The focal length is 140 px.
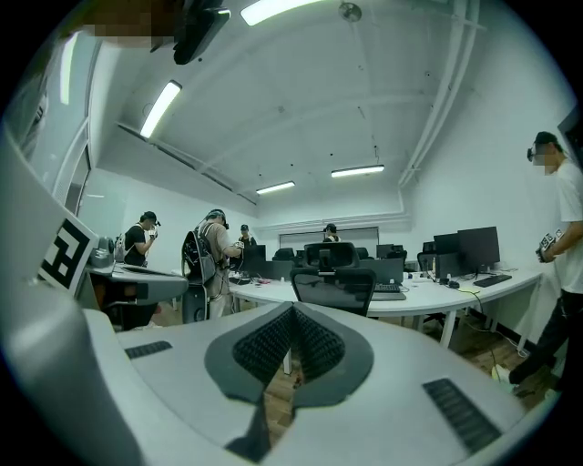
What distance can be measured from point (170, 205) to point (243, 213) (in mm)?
2551

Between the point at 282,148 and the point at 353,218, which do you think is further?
the point at 353,218

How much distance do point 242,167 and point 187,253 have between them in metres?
3.309

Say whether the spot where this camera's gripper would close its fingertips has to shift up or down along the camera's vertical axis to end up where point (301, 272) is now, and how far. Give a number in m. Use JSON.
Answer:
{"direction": "down", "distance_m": 0.189}

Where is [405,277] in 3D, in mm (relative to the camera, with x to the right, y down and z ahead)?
(1301, 509, 1285)

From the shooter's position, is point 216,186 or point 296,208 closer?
point 216,186

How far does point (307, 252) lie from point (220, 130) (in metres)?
3.072

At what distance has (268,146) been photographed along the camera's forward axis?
2.863 metres

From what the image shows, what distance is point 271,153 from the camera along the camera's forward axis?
3.097m

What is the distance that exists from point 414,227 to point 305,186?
3.645 m

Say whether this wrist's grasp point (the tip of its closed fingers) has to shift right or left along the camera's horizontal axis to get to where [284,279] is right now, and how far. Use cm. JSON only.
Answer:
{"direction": "left", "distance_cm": 9.4}

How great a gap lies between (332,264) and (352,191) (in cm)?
397.4

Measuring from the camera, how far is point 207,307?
924 mm

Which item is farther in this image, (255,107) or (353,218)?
(353,218)

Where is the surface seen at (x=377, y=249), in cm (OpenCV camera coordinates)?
(235.6, 46.6, 347.0)

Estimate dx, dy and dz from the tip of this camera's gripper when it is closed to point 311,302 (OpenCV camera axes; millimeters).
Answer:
(128, 390, 711)

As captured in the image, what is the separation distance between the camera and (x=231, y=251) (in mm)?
1095

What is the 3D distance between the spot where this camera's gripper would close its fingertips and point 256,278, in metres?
1.738

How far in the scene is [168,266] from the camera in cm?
250.5

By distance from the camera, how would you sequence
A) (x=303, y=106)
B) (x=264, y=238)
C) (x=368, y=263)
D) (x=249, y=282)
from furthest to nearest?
(x=264, y=238), (x=303, y=106), (x=249, y=282), (x=368, y=263)

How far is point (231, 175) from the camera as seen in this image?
12.905 feet

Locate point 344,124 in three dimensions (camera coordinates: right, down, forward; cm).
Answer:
(100.3, -211.6, 216.3)

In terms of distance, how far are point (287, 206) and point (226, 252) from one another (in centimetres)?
408.1

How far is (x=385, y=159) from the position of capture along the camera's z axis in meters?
2.940

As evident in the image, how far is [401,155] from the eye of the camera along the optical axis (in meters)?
2.708

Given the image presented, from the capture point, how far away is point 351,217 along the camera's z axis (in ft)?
13.013

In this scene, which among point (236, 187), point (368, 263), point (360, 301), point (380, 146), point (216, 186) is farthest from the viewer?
point (236, 187)
